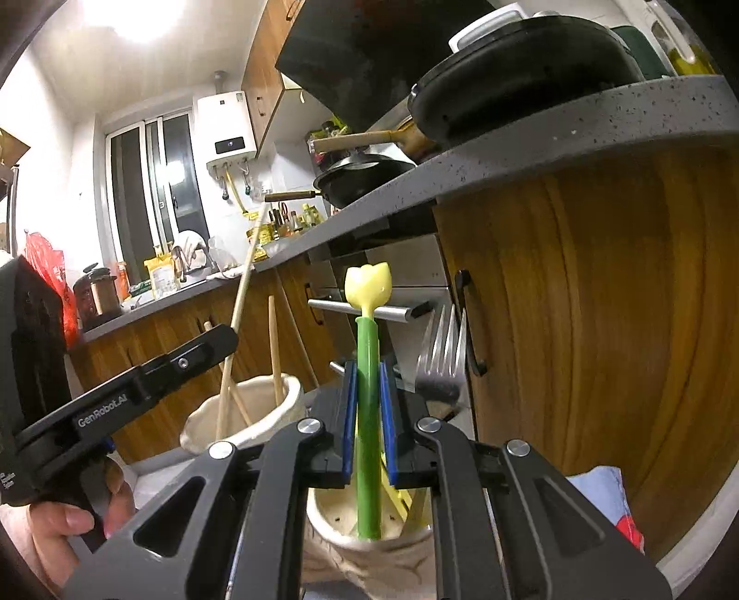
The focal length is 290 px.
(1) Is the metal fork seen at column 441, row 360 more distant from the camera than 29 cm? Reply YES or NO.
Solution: NO
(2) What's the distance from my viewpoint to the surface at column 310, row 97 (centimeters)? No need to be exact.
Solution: Roughly 110 cm
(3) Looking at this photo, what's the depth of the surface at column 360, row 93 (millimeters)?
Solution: Roughly 939 mm
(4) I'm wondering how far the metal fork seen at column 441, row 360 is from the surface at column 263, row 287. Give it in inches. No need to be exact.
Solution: Roughly 49 in
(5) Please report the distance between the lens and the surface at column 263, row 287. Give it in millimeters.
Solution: Roughly 1268 mm
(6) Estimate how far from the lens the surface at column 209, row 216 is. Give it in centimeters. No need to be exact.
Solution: Roughly 162 cm
